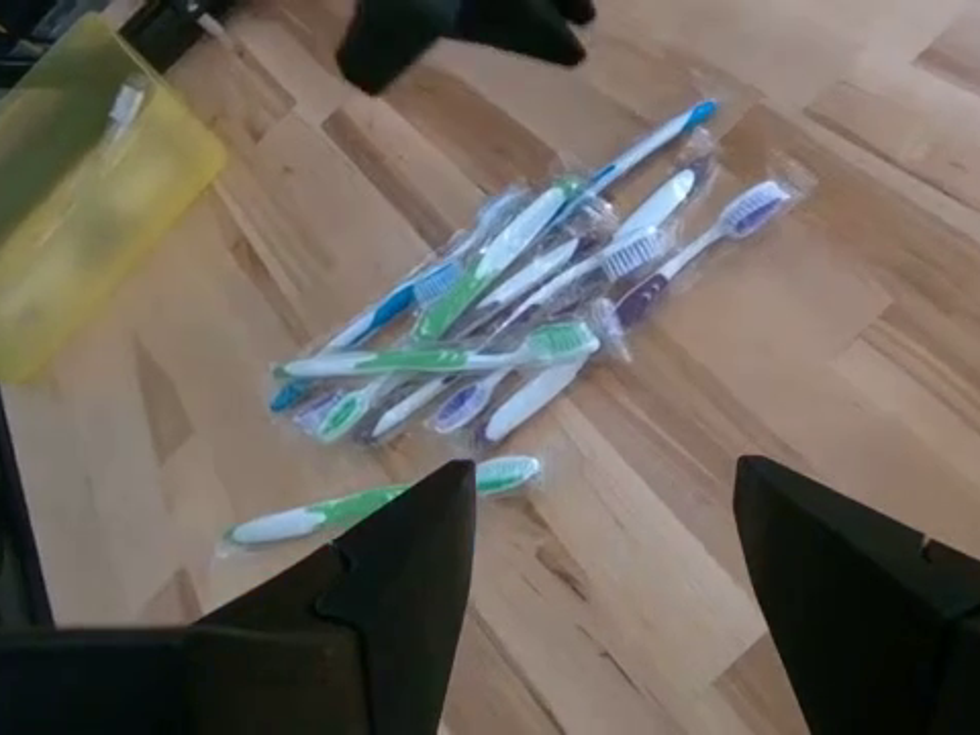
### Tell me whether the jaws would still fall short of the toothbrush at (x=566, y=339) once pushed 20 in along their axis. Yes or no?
No

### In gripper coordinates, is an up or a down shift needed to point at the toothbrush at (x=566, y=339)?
Down

